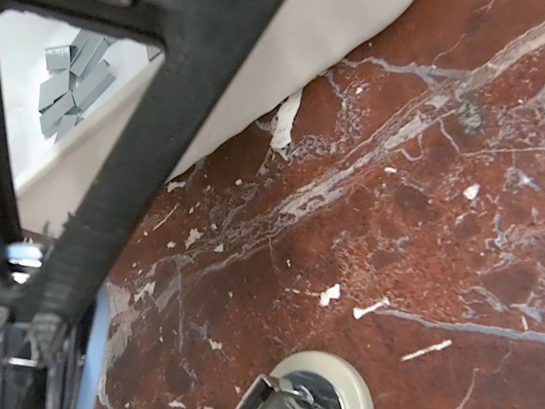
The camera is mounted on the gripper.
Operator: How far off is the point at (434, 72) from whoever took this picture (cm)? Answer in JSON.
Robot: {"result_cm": 20.4}
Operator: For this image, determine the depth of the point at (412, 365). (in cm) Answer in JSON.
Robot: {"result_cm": 17.2}
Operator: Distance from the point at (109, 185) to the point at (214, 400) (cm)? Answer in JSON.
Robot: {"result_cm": 13.7}
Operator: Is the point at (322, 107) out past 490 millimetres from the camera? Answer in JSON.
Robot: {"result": false}
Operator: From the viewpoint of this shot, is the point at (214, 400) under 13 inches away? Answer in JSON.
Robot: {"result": true}
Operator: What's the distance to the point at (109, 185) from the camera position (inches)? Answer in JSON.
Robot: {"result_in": 3.1}
